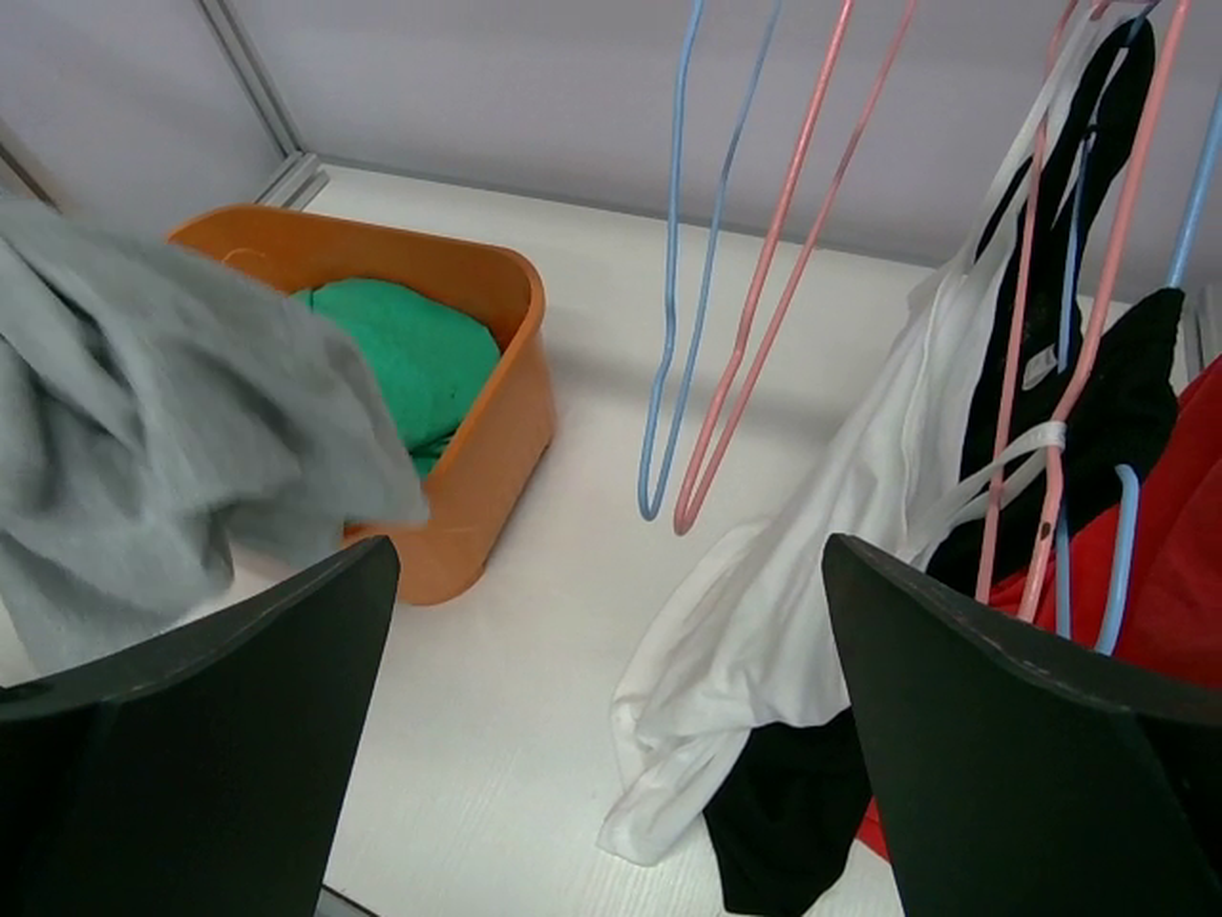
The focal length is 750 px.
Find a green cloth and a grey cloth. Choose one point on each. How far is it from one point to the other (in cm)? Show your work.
Green cloth: pixel (430, 354), depth ≈ 64.3 cm
Grey cloth: pixel (188, 415), depth ≈ 25.9 cm
Offset across the image ≈ 8.1 cm
Depth offset = 64.3 - 25.9 = 38.4 cm
Straight-line distance = sqrt(offset across the image^2 + depth offset^2) = sqrt(8.1^2 + 38.4^2) = 39.2 cm
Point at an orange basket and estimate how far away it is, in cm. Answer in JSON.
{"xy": [291, 249], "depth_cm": 69.2}
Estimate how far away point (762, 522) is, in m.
0.608
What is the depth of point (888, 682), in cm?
11.7
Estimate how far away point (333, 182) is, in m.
0.974
